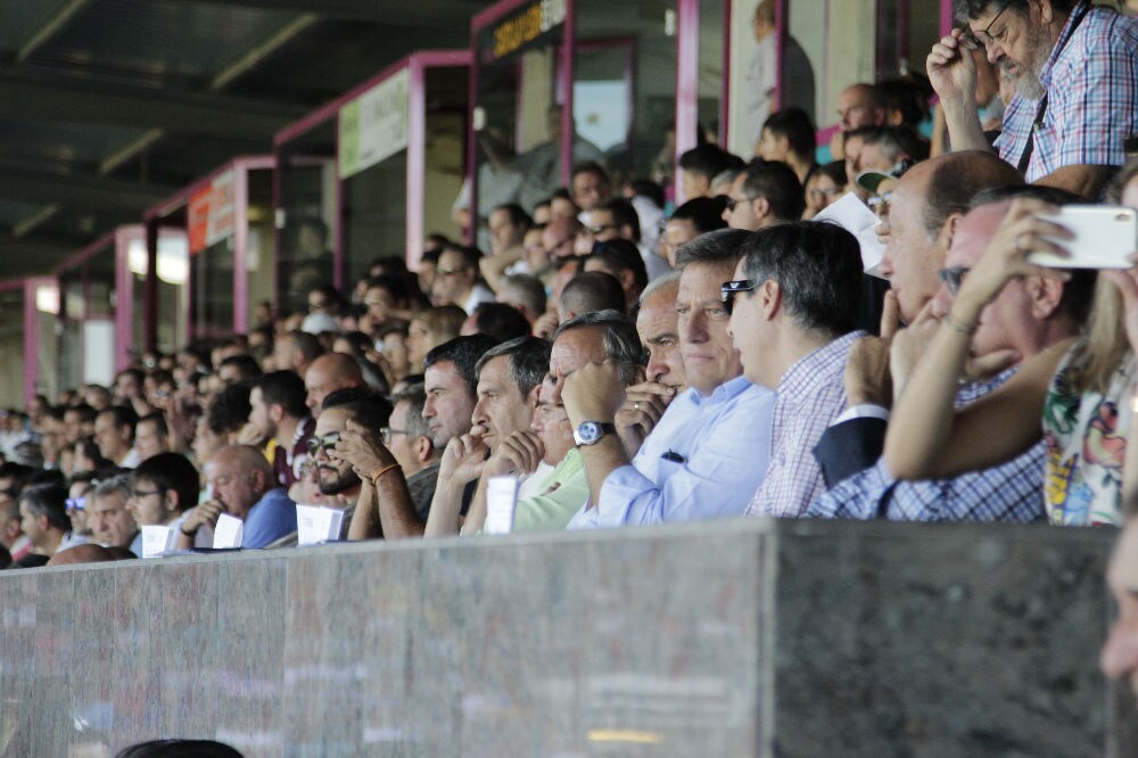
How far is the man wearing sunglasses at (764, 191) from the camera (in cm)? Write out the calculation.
Opposite edges: (728, 195), (805, 195)
Real size ≈ 23.0 cm
Size in pixels = 805 - 728 = 77 px
Focal length ≈ 3370 px
Depth = focal length · real size / size in pixels = 3370 · 23.0 / 77 = 1006.6 cm
